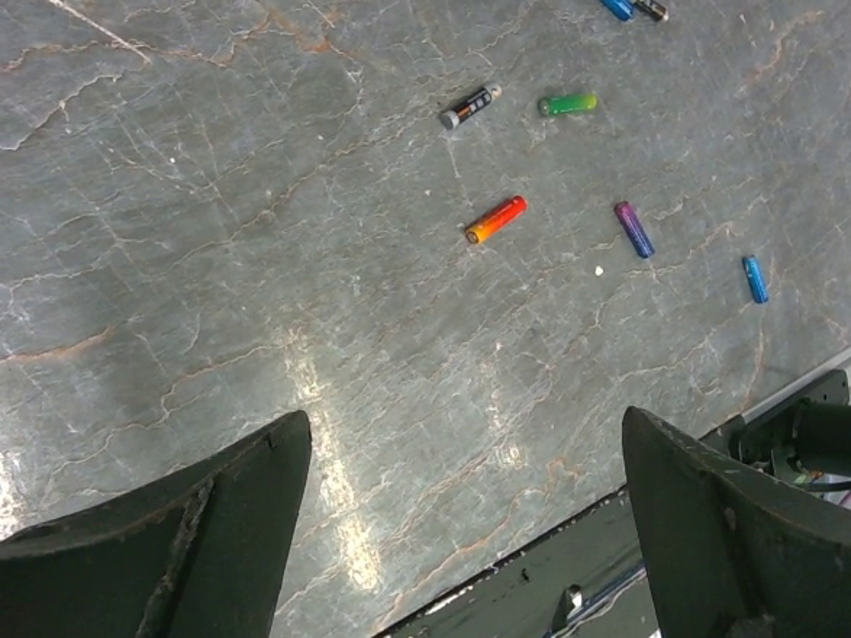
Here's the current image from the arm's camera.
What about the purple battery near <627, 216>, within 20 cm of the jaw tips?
no
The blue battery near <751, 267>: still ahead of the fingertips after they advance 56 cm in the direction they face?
no
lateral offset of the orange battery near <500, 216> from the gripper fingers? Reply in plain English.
The left-right offset of the orange battery near <500, 216> with respect to the end effector is 1.9 cm right.
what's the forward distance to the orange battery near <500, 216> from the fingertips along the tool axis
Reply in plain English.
Counting only the direction the gripper points, the orange battery near <500, 216> is ahead of the jaw tips by 18.8 cm.
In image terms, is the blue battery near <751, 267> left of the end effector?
no
